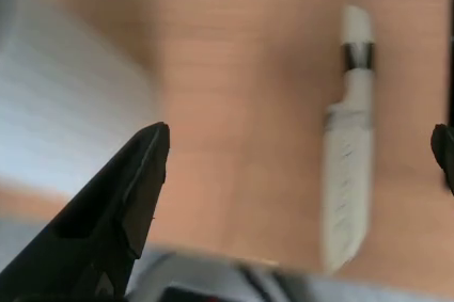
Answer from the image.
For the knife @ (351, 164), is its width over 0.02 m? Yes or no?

yes

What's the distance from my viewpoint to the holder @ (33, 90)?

about 9.2 in

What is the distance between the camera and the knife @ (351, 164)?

about 12.8 in

